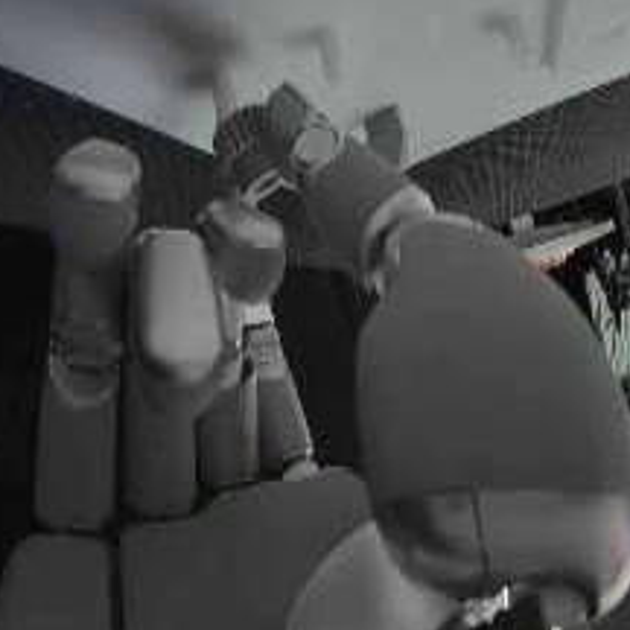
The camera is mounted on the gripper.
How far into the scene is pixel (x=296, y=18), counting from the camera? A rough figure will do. 4 inches
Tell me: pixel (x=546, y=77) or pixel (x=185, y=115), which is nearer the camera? pixel (x=185, y=115)
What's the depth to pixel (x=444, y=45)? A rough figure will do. 5 inches
